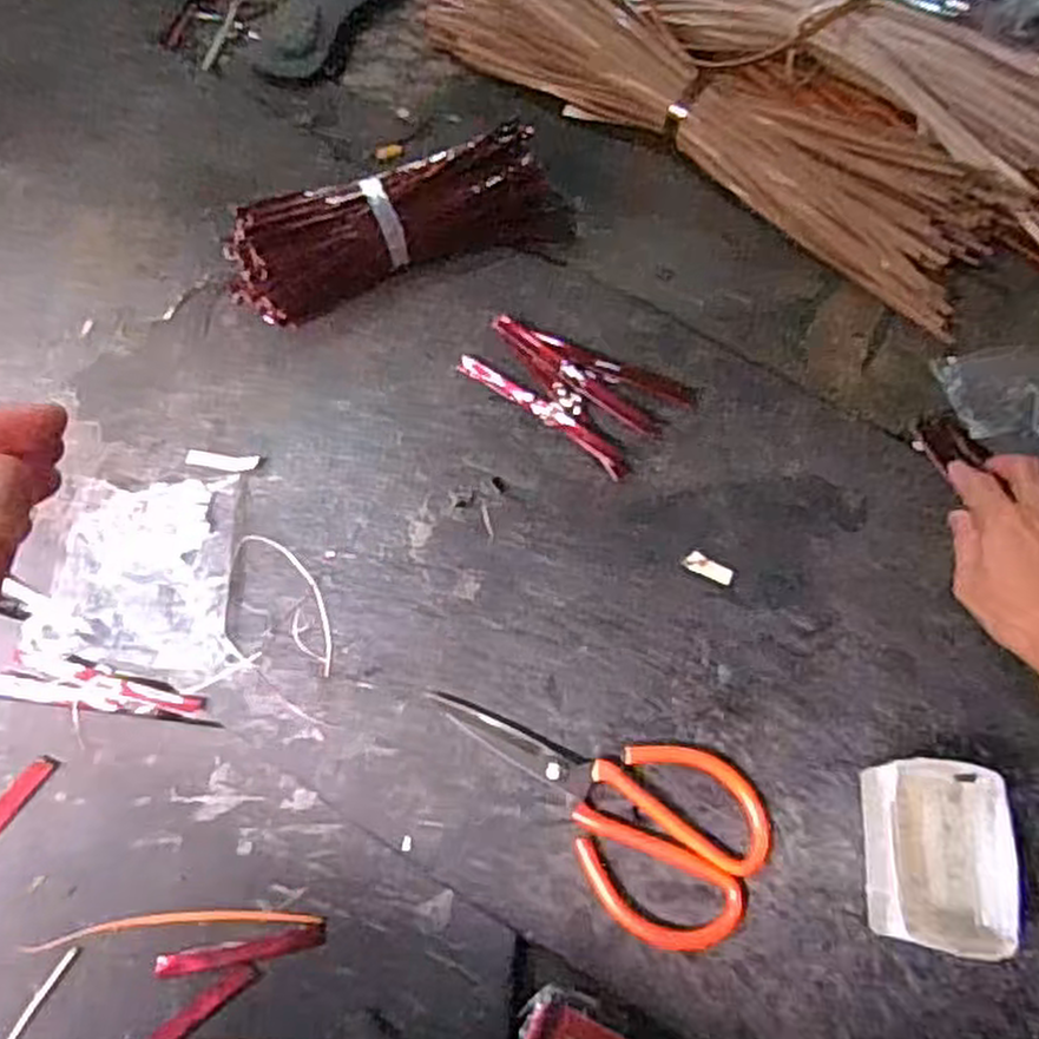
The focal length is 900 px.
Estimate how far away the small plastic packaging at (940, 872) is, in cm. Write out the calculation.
Edge pixels: (943, 759), (943, 953)
Real size: about 11.4 cm
Size in the image = 953 - 759 = 194 px
Depth = focal length * real size / size in the image = 900 * 11.4 / 194 = 52.9 cm
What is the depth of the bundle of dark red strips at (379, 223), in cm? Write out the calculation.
Edge pixels: (233, 281), (550, 184)
Real size: about 26.2 cm
Size in the image = sqrt((550 - 233)^2 + (281 - 184)^2) = 332 px
Depth = focal length * real size / size in the image = 900 * 26.2 / 332 = 71.0 cm
